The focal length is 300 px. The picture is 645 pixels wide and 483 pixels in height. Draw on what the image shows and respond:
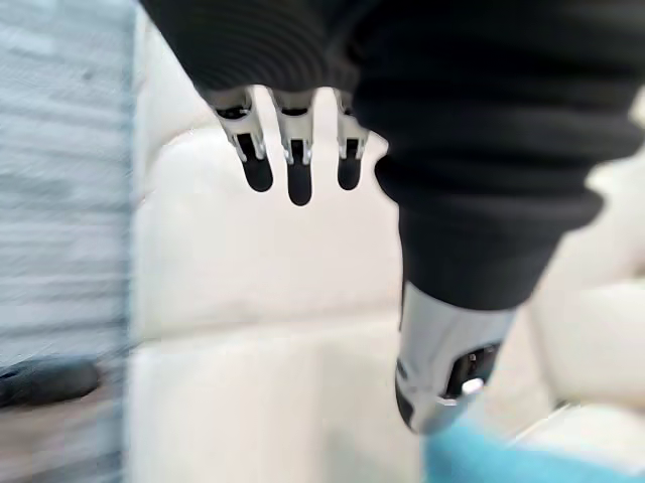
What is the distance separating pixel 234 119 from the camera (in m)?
0.122

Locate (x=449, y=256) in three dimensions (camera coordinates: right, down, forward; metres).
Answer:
(0.024, 0.001, 0.060)

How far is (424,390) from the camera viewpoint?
0.079 m

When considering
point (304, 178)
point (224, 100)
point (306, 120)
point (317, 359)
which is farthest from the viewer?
point (317, 359)

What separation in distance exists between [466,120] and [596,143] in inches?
0.83

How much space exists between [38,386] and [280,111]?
55.9 centimetres

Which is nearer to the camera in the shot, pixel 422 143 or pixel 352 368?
pixel 422 143

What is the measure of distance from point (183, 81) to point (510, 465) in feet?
1.297

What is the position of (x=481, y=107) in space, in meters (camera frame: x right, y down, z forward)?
(0.024, -0.022, 0.048)

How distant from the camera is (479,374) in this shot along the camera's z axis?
74mm

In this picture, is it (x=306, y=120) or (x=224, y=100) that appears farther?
(x=306, y=120)

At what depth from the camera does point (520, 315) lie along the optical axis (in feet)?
1.601

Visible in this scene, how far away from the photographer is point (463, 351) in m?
0.070

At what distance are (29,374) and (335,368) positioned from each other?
471 millimetres

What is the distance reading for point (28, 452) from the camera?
0.402m

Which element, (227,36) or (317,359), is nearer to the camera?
(227,36)

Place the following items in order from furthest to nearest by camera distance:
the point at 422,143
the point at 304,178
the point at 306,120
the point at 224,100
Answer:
the point at 304,178 > the point at 306,120 > the point at 224,100 > the point at 422,143

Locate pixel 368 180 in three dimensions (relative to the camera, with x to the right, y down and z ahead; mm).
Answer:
(41, -75, 334)

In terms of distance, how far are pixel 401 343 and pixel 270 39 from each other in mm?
76

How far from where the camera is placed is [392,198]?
67 millimetres

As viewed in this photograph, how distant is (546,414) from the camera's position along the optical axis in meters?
0.459

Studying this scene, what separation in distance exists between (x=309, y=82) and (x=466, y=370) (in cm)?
7.8

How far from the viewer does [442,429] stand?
0.088 meters
